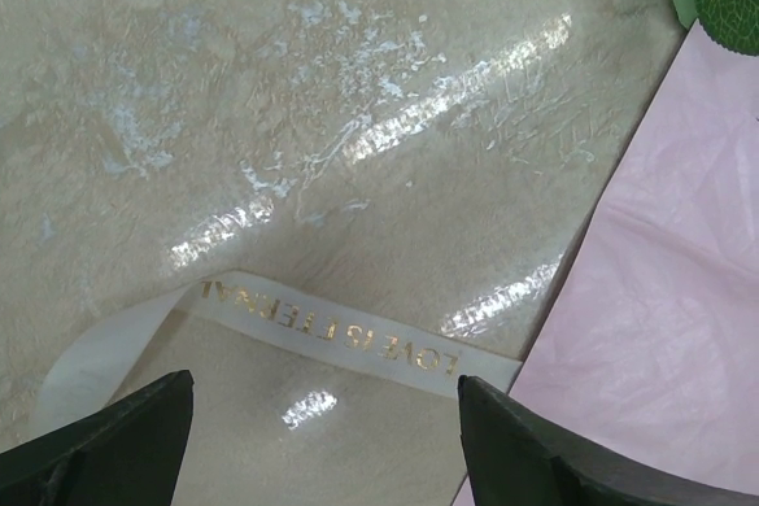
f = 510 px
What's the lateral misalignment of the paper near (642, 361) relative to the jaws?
5.3 inches to the right, roughly.
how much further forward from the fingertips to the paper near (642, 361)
1.8 inches ahead.
